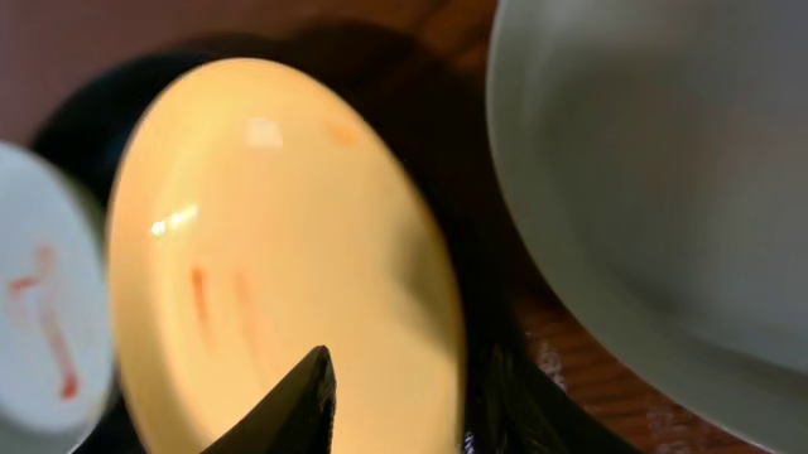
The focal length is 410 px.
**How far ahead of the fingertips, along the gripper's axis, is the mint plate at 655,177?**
3.9 centimetres ahead.

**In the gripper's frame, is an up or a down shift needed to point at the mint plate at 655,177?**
You'd move up.

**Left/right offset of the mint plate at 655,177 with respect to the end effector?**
Should be 7.2 centimetres right.

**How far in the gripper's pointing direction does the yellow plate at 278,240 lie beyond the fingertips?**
Approximately 7.7 centimetres.

